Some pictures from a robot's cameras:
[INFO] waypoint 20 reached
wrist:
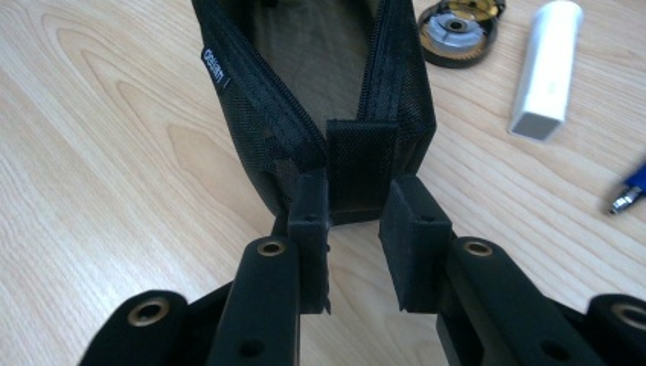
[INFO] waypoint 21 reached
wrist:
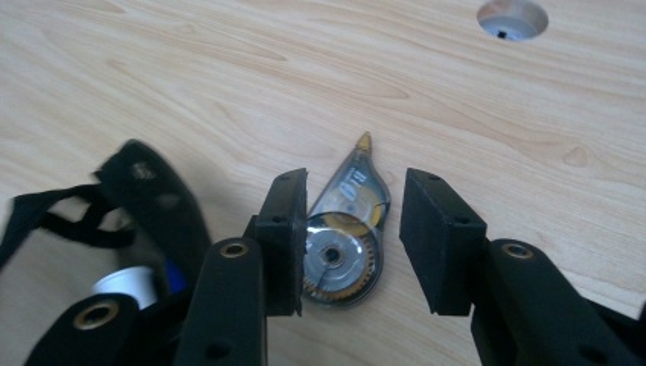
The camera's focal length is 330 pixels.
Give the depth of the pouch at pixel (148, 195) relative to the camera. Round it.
5 inches
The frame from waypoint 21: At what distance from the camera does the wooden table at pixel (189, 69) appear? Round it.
10 inches
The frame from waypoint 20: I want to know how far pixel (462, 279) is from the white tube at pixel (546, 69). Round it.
6 inches
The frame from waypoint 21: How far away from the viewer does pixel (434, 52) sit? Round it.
9 inches
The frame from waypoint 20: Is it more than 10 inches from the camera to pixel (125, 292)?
no
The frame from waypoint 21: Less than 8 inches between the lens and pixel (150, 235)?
yes
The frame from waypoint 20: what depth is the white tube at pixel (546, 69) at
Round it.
7 inches
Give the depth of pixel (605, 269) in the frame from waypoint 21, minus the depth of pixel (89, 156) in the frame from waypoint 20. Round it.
-1 inch
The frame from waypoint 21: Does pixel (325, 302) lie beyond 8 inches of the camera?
no
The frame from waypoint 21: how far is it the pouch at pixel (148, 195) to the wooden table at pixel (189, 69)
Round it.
6 inches
